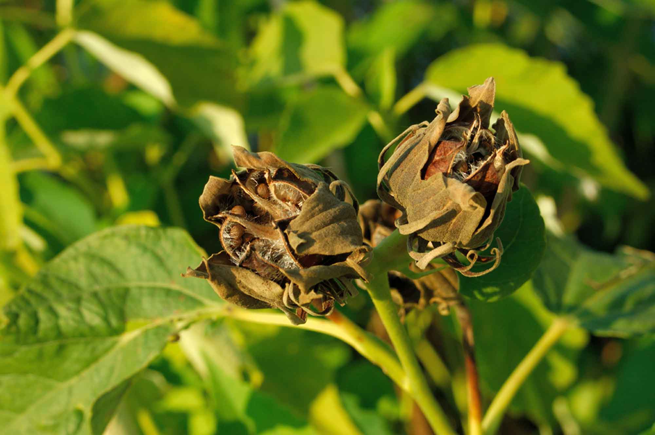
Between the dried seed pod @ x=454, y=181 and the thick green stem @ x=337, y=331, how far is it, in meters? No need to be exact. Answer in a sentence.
That's roughly 0.04 metres.
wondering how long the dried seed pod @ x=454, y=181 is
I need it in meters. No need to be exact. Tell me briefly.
Roughly 0.03 metres.
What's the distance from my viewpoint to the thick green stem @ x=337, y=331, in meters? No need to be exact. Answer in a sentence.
The depth is 0.18 metres.
